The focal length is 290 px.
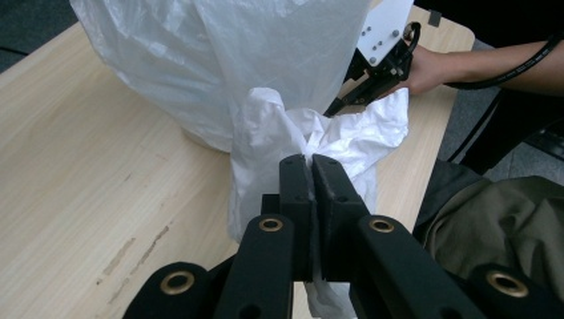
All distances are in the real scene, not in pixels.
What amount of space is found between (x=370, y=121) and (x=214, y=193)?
10.25 inches

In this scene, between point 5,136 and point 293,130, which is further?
point 5,136

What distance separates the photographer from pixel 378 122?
143 mm

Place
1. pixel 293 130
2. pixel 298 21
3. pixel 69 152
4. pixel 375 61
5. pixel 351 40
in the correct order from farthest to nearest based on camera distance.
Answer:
1. pixel 69 152
2. pixel 375 61
3. pixel 351 40
4. pixel 298 21
5. pixel 293 130

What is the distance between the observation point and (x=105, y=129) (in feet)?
1.265

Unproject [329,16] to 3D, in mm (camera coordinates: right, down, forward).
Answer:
(31, -94, 188)

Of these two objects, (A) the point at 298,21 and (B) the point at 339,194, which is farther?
(A) the point at 298,21

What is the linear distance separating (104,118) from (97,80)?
0.239 feet

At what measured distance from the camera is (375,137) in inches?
5.39

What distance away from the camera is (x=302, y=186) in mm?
86

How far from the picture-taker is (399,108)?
0.485ft

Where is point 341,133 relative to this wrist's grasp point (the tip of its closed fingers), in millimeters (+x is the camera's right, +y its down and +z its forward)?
(18, -20, 21)

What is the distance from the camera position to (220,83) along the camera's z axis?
0.704 ft

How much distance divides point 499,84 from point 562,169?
1241 mm

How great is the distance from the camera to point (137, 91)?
0.227m

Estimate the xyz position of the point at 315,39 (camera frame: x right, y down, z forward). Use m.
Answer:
(0.023, -0.082, 0.196)

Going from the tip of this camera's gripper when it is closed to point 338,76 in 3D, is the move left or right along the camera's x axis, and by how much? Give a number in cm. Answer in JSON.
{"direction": "right", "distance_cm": 4.2}

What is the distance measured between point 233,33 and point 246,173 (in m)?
0.097

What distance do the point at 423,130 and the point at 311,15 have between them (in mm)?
327

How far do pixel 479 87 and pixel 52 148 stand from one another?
586mm

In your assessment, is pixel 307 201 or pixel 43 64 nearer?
pixel 307 201

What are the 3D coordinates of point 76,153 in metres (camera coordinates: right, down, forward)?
(-0.263, -0.008, 0.366)

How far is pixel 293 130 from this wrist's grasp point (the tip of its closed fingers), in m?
0.023

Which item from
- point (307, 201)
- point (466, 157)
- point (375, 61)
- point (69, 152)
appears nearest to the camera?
point (307, 201)

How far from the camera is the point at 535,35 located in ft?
3.722

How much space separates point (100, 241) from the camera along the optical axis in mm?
322

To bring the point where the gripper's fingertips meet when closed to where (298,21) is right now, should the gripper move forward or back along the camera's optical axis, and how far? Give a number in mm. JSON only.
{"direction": "forward", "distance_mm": 70}
